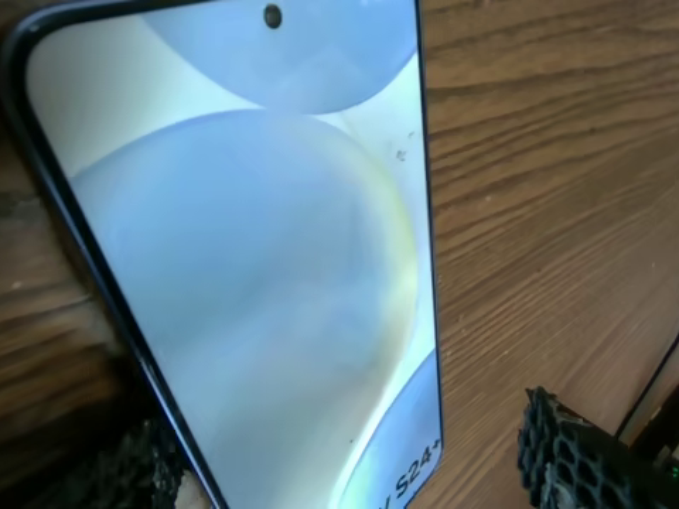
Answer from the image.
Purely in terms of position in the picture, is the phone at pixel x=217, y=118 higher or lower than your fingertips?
Higher.

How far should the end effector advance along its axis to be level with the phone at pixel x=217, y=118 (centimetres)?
0.7 cm.

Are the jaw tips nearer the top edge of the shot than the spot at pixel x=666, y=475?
Yes.

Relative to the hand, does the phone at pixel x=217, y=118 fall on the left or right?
Left.

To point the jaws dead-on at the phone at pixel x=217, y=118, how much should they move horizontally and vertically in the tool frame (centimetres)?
Left: 2.2 cm, up: 5.9 cm.

